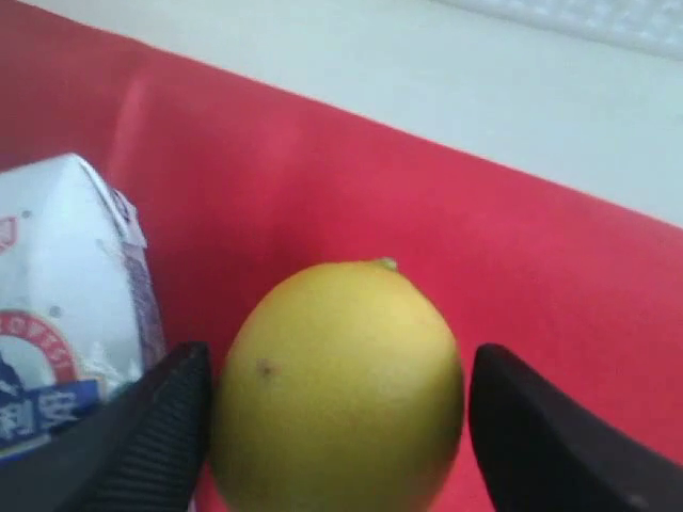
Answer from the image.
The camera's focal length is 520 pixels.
The lemon at [336, 385] lies roughly 3 centimetres from the fingertips.
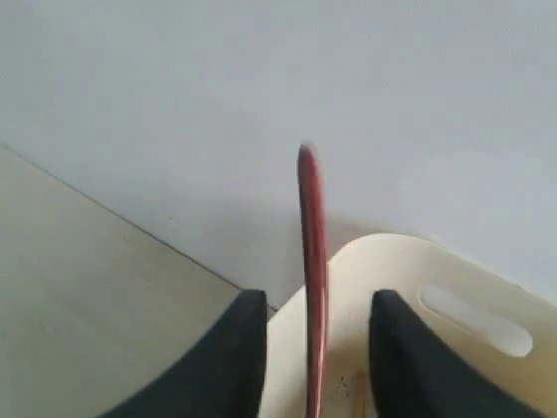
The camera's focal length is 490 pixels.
The cream bin at [467, 366] lies roughly 4 centimetres from the fingertips.
